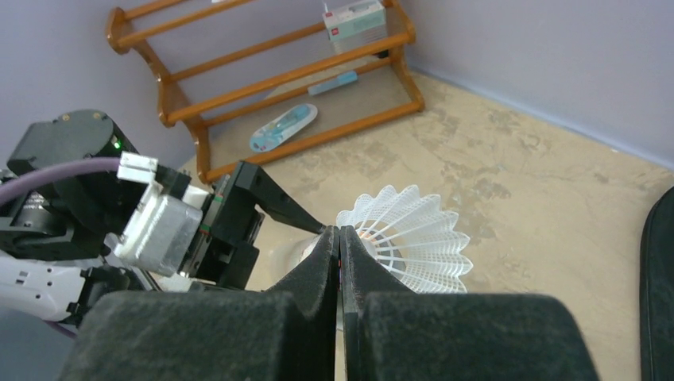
Operator: please estimate depth for the surface at (336, 149)
Reply in plain English.
Robot: Measured from the camera, the surface at (336, 149) is 719 millimetres away.
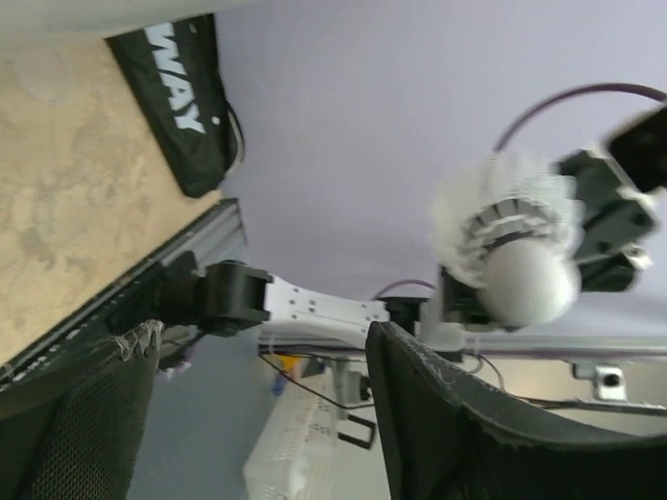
Operator: please estimate depth for the surface at (541, 47)
Reply in plain English.
Robot: Measured from the camera, the surface at (541, 47) is 654 millimetres away.
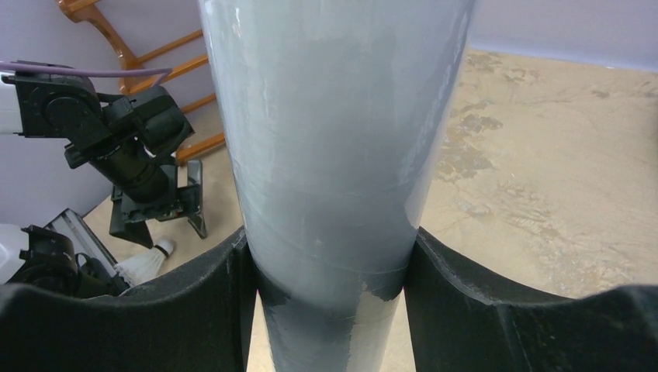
Operator: please estimate depth for the surface at (572, 157)
Reply in plain English.
Robot: Measured from the camera, the surface at (572, 157) is 448 millimetres away.
